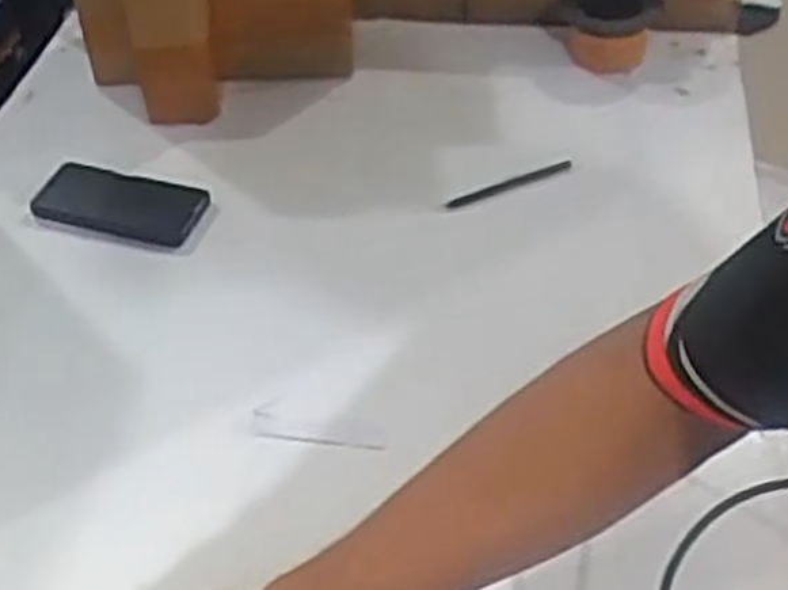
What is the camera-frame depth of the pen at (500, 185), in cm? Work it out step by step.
Edge pixels: (444, 207), (571, 163)
Real size across the line of sight ≈ 13.0 cm
Size in the image = sqrt((571 - 444)^2 + (207 - 163)^2) = 134 px
Focal length ≈ 1070 px
Distance = focal length * real size / size in the image = 1070 * 13.0 / 134 = 103.8 cm
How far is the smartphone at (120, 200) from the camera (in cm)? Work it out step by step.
Edge pixels: (40, 189), (199, 222)
Real size across the line of sight ≈ 15.7 cm
Size in the image = sqrt((199 - 40)^2 + (222 - 189)^2) = 162 px
Distance = focal length * real size / size in the image = 1070 * 15.7 / 162 = 103.7 cm
